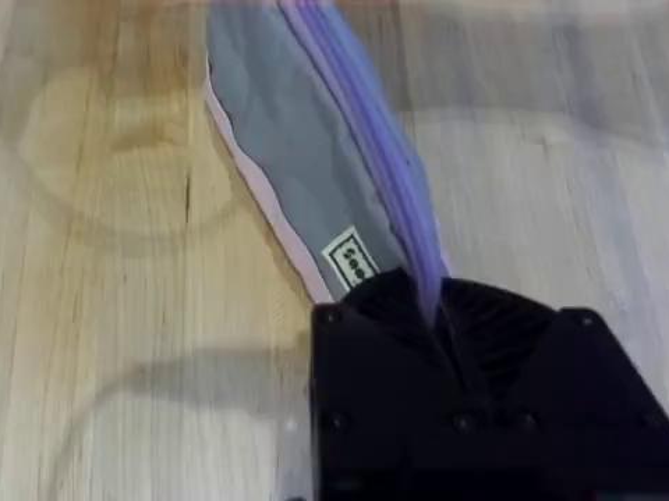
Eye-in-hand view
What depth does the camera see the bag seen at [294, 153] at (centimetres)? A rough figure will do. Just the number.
23

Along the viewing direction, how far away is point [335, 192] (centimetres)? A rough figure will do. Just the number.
22

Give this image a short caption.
Gripper at a fabric pouch

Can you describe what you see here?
My black gripper is at the end of a grey fabric item with a purple strip, pink edging and a small label, lying on a light wooden surface.

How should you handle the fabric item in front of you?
Pinch a fold of the soft fabric firmly and lift it slowly, since it can bend and sag.

